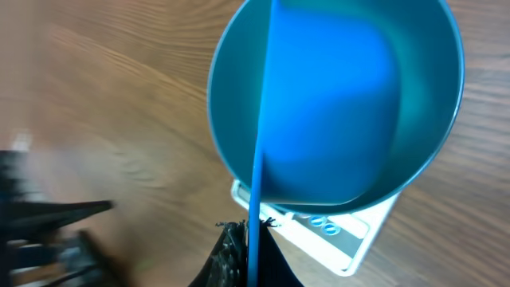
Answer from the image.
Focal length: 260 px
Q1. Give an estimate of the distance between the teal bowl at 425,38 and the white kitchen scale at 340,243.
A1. about 7.0 inches

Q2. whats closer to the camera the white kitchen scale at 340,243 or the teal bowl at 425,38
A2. the teal bowl

